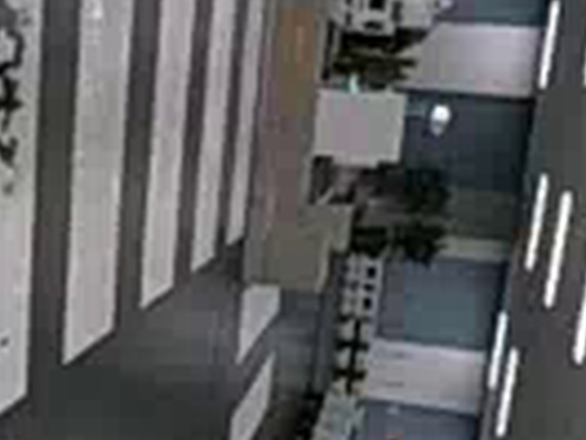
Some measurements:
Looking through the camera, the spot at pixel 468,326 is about 46.0 ft away.
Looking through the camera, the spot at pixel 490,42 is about 45.6 ft away.
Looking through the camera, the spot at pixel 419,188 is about 46.0 ft away.
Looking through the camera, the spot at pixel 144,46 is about 12.6 ft away.
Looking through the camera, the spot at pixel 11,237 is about 9.0 ft away.
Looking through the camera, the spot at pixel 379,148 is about 30.0 ft away.
